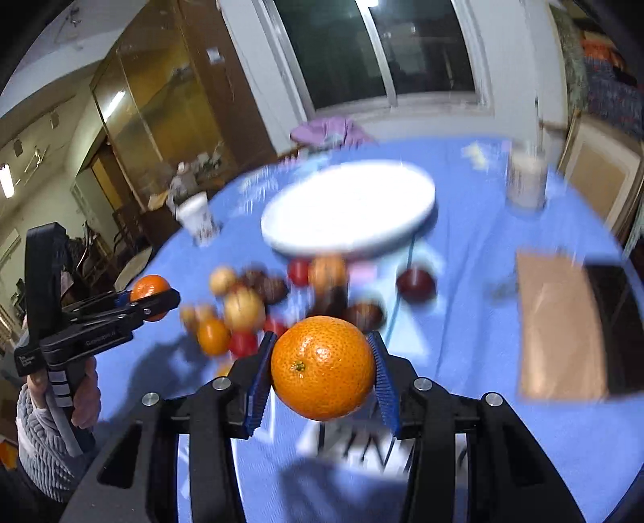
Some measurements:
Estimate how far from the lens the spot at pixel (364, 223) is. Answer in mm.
331 mm
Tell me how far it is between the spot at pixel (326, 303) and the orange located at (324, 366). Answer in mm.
121 mm
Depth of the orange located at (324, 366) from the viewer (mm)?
91 mm
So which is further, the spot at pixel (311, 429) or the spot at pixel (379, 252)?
the spot at pixel (379, 252)
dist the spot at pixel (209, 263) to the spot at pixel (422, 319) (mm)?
347 mm
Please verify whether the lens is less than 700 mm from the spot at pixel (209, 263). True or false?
true
